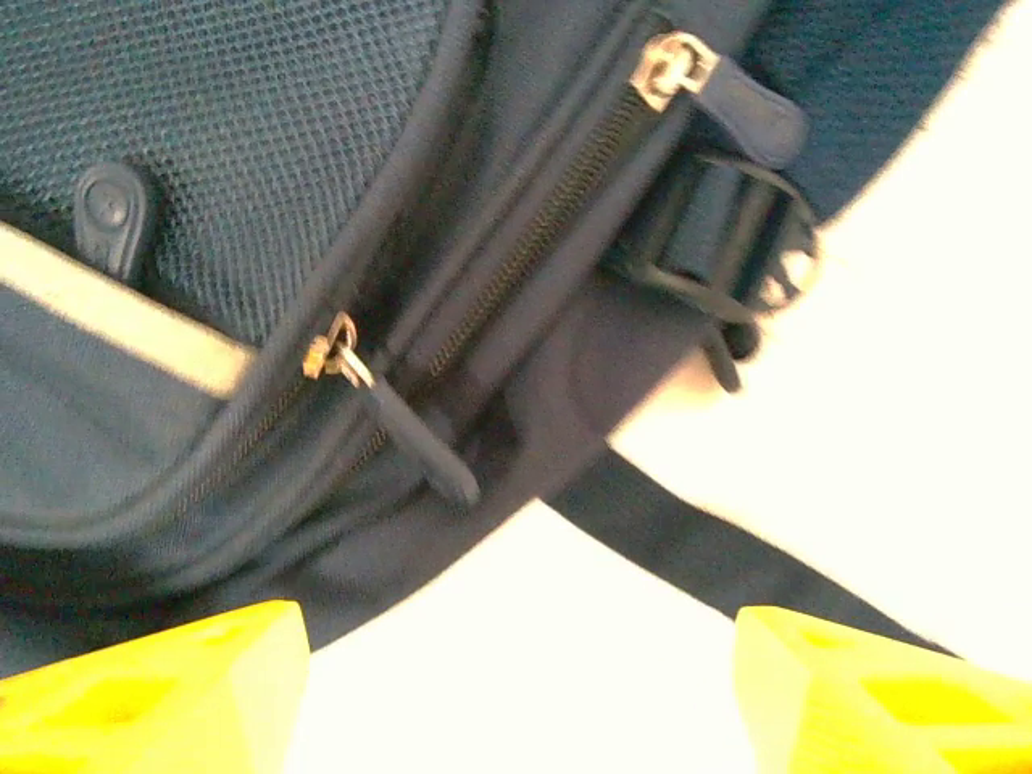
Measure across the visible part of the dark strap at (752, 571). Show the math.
True size ≈ 2.2 cm
Edge pixels: (727, 614), (768, 545)
Apparent size = √((768 − 727)² + (614 − 545)²) = 80 px
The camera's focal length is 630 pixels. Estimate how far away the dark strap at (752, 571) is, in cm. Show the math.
Distance from the camera = focal length × true size / apparent size = 630 × 2.2 / 80 = 17.3 cm
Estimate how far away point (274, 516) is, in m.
0.133
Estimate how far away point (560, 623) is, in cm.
17.2
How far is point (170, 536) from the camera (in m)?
0.132
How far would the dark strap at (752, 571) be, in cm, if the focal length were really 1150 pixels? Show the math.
Distance from the camera = focal length × true size / apparent size = 1150 × 2.2 / 80 = 31.6 cm
